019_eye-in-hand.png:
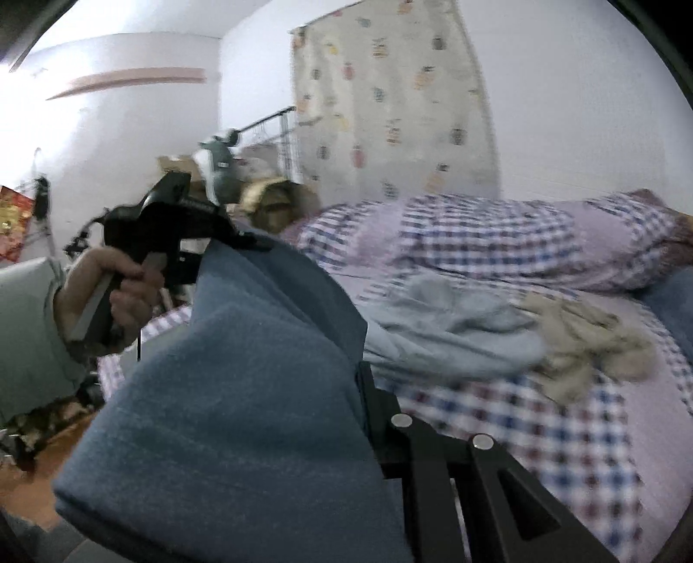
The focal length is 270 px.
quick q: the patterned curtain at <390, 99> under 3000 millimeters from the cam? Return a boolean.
True
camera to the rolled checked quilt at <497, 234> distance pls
750 millimeters.
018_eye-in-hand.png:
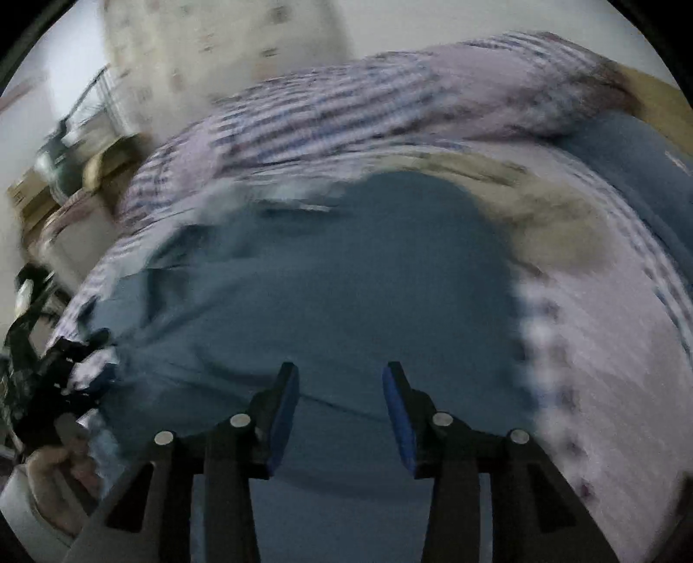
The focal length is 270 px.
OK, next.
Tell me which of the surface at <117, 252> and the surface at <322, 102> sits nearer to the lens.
The surface at <322, 102>.
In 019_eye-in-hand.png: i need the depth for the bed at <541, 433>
266 millimeters.
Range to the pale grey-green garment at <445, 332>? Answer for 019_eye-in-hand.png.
444 millimeters.
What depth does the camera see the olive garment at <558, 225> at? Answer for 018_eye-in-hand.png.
228 millimeters.
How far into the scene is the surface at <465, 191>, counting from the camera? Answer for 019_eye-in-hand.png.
1139 millimeters.
